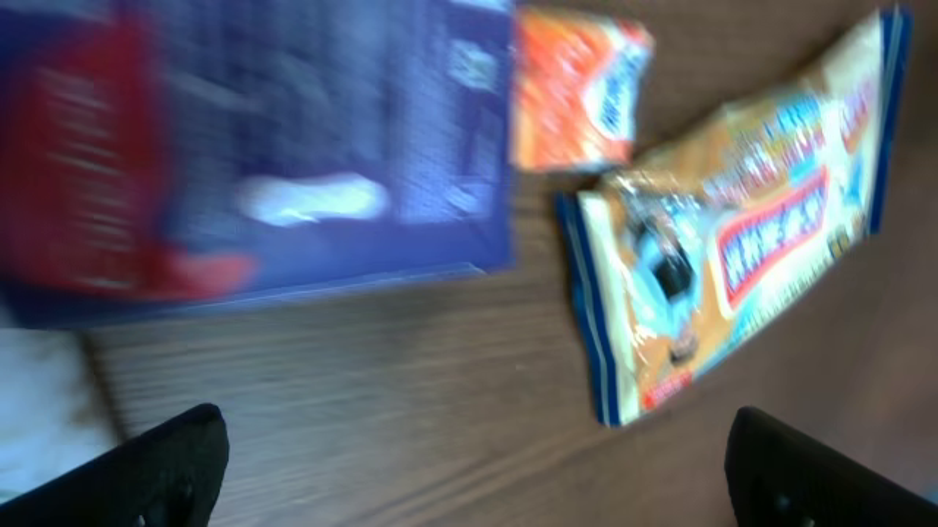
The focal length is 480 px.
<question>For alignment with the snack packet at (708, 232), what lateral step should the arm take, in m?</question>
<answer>Right 0.112 metres.</answer>
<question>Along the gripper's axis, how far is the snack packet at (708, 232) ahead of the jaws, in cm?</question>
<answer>13.5 centimetres.</answer>
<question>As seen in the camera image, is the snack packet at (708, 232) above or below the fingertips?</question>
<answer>Above.</answer>
